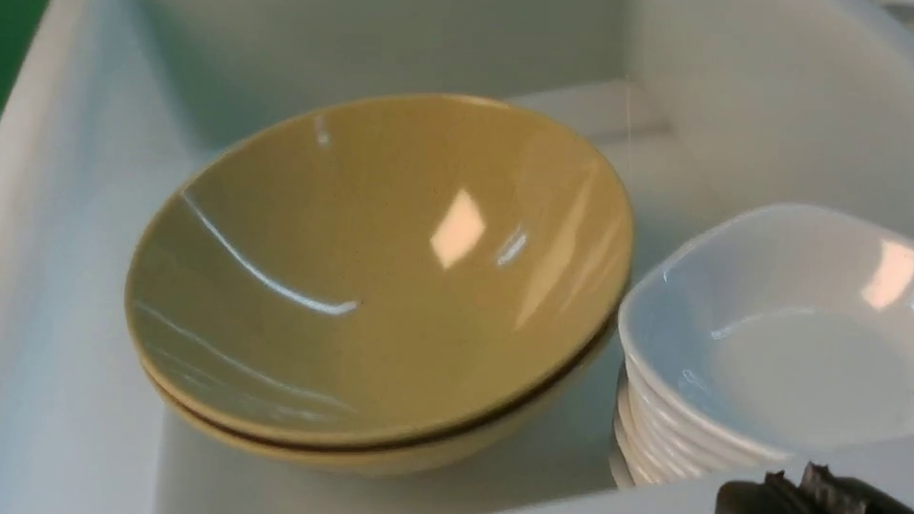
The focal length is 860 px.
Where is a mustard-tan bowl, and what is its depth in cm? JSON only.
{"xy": [378, 274], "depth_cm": 45.2}
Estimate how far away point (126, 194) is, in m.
0.477
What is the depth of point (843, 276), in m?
0.342
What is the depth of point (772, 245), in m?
0.351
